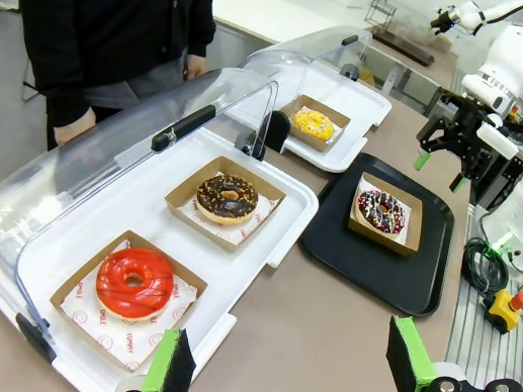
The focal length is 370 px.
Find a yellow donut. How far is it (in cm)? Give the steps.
Location: (313, 122)
Endpoints: (296, 114), (333, 132)
Size in pixels = √((333 − 296)² + (132 − 114)²) = 41 px
True size ≈ 8.8 cm
Depth = focal length × true size ÷ size in pixels = 370 × 8.8 ÷ 41 = 79.4 cm
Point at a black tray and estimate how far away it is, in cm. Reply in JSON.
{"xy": [409, 281], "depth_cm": 57.8}
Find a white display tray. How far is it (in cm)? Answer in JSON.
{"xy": [131, 203], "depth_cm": 52.3}
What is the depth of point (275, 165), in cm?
68.2
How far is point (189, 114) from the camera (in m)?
0.371
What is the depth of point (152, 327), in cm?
40.7
